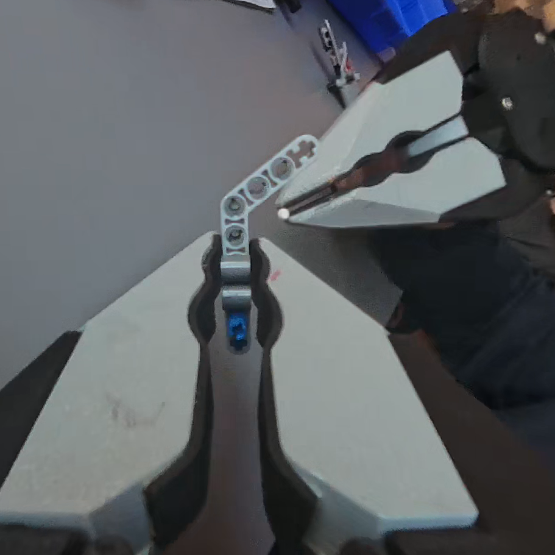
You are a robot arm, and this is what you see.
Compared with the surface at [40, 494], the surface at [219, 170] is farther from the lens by 178 mm.
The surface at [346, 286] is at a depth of 331 mm.
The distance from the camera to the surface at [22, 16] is 166 mm.
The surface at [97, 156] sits 173 mm from the camera.
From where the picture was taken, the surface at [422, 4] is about 715 mm away.
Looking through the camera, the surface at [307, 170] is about 185 mm away.
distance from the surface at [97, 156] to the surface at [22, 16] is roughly 54 mm
